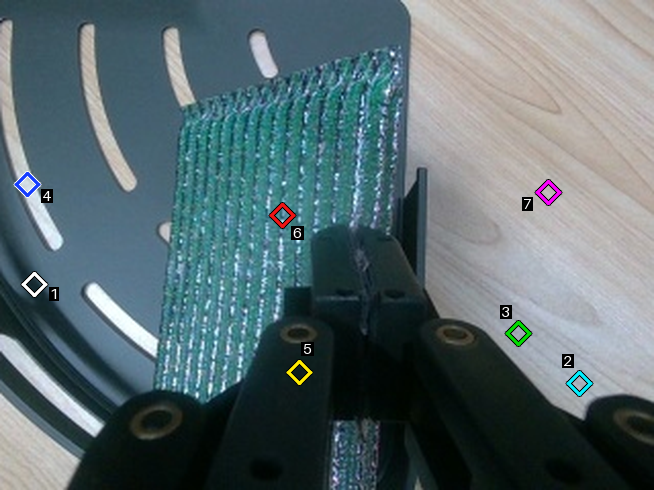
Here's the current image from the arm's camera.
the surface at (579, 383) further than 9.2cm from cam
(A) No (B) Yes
(B) Yes
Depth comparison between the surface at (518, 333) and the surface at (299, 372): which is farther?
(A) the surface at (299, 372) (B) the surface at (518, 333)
(B) the surface at (518, 333)
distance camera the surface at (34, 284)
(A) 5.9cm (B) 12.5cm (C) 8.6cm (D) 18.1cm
(D) 18.1cm
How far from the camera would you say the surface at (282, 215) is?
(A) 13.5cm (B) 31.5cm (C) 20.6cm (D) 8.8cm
(A) 13.5cm
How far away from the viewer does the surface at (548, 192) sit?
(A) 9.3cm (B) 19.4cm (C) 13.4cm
(B) 19.4cm
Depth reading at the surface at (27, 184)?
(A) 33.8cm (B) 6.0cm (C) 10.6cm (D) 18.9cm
(D) 18.9cm
